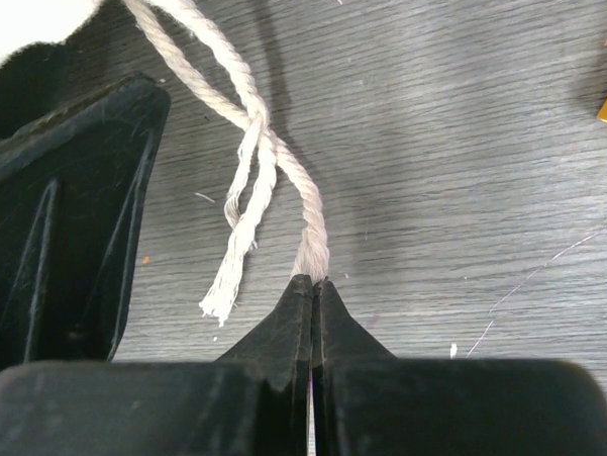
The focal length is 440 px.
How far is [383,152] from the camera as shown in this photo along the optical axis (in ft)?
0.536

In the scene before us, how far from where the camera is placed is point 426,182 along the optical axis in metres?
0.162

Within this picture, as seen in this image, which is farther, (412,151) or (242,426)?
(412,151)

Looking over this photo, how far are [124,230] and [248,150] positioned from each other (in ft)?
0.227

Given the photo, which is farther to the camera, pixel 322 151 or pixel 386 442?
pixel 322 151

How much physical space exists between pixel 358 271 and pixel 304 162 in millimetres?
50

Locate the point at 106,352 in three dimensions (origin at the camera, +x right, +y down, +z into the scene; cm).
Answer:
(-5.6, 3.5, 12.5)

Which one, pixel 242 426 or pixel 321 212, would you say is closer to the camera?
pixel 242 426

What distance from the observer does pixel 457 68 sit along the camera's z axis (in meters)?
0.148

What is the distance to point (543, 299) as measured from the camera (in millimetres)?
160

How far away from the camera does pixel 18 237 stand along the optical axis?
0.104m

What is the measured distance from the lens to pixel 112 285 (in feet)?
0.409

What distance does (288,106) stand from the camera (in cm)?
17.0

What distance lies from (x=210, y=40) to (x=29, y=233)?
98mm

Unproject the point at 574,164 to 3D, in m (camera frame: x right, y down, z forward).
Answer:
(0.092, -0.022, 0.144)

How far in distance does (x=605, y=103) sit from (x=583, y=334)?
8.4cm

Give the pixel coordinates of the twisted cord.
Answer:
[308, 193]

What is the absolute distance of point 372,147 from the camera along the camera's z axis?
6.47 inches
